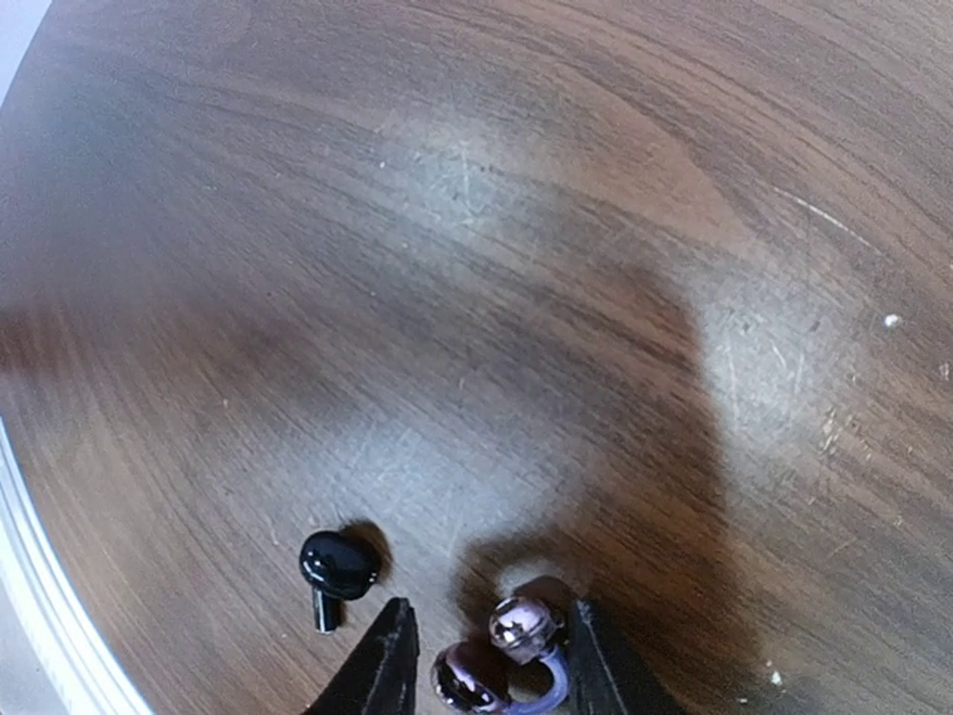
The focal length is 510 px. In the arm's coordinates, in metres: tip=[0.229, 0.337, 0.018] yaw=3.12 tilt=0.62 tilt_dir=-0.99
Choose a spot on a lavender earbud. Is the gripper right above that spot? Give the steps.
Lavender earbud: at (468, 677)
Where the gripper would land: (492, 624)
Gap right in the image: about -0.005 m
Gap up in the image: about -0.014 m
Image right, in the arm's axes = (cos(yaw), sin(yaw)) = (cos(3.12), sin(3.12)) = (-1.000, 0.022)
Image up, in the arm's axes = (-sin(yaw), cos(yaw)) = (-0.022, -1.000)
Move = gap right * image right + gap up * image up = -0.005 * (-1.000, 0.022) + (-0.014) * (-0.022, -1.000) = (0.005, 0.014) m
Goal = tip + move = (0.229, 0.337) + (0.005, 0.014) = (0.234, 0.351) m
Distance to move = sqrt(0.005^2 + 0.014^2) = 0.015 m
Lined up (within 0.02 m)? 0.015 < 0.02, so yes
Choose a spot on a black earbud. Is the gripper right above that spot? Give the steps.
Black earbud: at (338, 565)
Where the gripper would land: (492, 624)
Gap right in the image: about -0.036 m
Gap up in the image: about 0.008 m
Image right, in the arm's axes = (cos(yaw), sin(yaw)) = (cos(3.12), sin(3.12)) = (-1.000, 0.022)
Image up, in the arm's axes = (-sin(yaw), cos(yaw)) = (-0.022, -1.000)
Move = gap right * image right + gap up * image up = -0.036 * (-1.000, 0.022) + 0.008 * (-0.022, -1.000) = (0.036, -0.009) m
Goal = tip + move = (0.229, 0.337) + (0.036, -0.009) = (0.265, 0.328) m
Distance to move = sqrt(0.036^2 + (-0.009)^2) = 0.037 m
Lined up (within 0.02 m)? 0.037 >= 0.02, so no
